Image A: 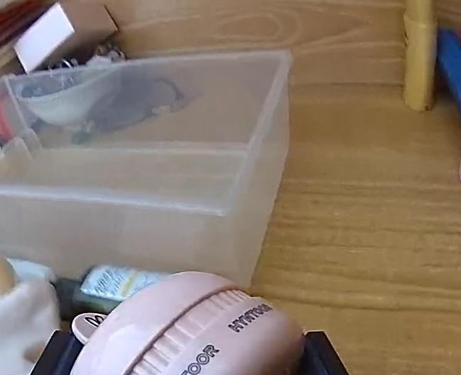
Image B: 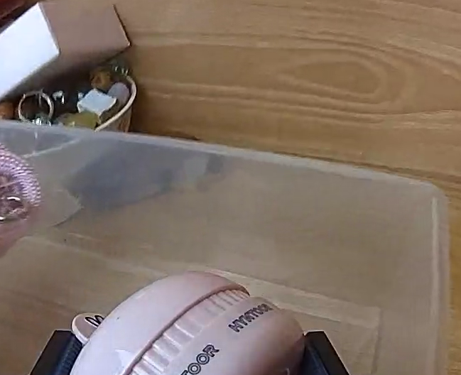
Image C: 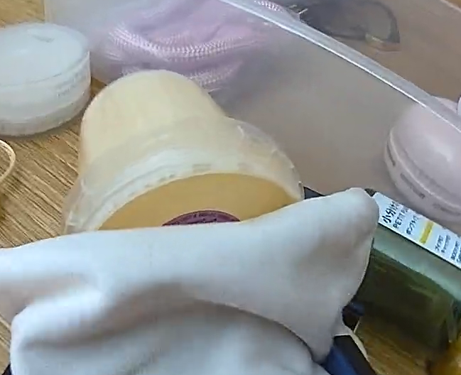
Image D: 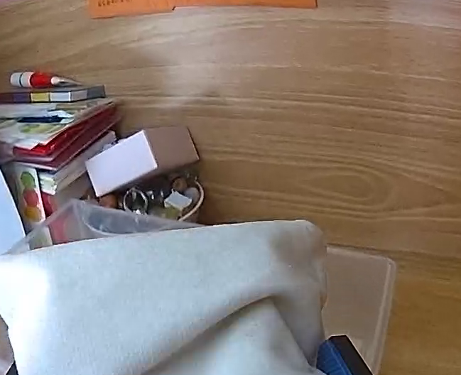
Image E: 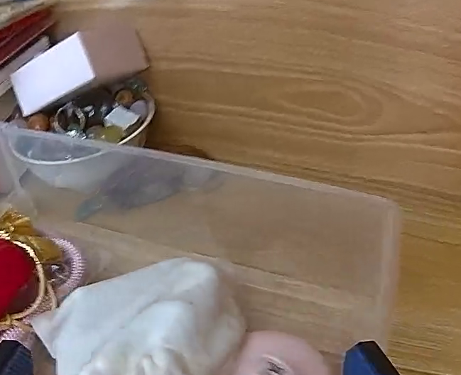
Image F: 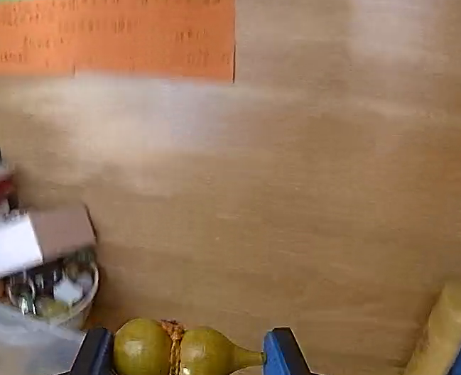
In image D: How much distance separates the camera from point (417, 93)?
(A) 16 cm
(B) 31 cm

B

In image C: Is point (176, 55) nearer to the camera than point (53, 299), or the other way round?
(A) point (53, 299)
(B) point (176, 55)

A

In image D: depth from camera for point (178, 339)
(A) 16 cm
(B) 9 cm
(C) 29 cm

B

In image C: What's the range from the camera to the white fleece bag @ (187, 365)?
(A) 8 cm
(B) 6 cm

A

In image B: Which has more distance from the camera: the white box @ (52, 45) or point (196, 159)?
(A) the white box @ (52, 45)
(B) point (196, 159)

A

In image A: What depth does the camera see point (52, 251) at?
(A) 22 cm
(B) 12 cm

A

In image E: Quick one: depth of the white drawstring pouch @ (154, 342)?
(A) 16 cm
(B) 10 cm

A

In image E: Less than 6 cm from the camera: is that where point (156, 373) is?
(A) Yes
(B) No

B

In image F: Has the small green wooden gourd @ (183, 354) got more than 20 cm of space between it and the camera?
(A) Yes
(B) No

B

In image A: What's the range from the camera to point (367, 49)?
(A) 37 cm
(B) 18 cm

A

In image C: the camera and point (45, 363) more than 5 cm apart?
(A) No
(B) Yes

B

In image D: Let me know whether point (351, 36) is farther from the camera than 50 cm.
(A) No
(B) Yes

A

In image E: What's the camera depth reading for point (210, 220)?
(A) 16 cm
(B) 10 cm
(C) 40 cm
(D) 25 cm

D

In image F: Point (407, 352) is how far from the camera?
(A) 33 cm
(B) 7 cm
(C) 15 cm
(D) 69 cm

A

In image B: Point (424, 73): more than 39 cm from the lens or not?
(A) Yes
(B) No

B

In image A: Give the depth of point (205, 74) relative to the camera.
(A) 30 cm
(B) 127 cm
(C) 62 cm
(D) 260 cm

A

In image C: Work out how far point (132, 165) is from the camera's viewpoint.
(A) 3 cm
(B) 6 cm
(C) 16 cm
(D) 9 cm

D

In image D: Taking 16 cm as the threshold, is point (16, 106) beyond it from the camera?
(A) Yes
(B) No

A

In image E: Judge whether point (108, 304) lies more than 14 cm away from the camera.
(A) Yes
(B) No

A

